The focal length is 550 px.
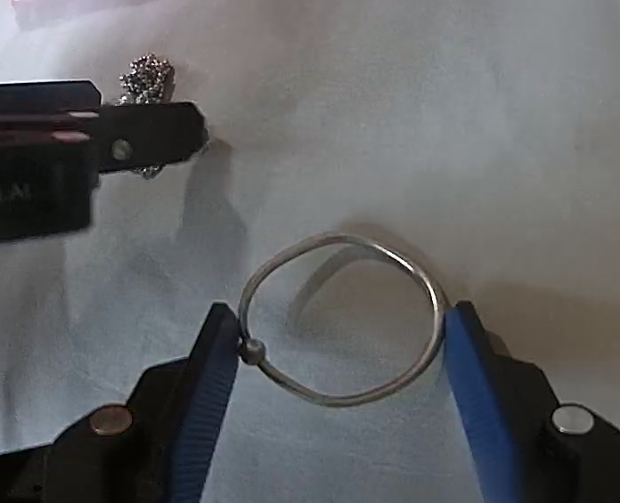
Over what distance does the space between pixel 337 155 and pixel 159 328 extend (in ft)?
0.238

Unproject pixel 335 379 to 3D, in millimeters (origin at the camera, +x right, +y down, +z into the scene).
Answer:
(6, 32, 133)

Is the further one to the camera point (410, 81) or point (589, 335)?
point (410, 81)

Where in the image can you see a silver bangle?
(341,318)

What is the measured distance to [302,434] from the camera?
131 millimetres

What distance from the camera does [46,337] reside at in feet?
0.558

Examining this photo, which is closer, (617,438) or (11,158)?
(617,438)

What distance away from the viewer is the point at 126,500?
71 millimetres

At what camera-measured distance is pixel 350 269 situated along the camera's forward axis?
14.2cm

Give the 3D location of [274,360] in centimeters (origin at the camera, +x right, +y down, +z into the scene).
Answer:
(-0.9, 2.8, 14.1)

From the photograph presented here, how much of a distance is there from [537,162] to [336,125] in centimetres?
6.0

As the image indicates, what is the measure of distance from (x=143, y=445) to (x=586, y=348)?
0.314 ft

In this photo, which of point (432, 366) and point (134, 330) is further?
point (134, 330)

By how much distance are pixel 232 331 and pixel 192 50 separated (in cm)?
12.1

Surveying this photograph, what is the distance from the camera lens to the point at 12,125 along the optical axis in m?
0.104

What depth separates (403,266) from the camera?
0.137 m

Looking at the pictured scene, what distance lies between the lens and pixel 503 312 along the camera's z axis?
0.124 m

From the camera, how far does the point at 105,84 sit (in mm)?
207
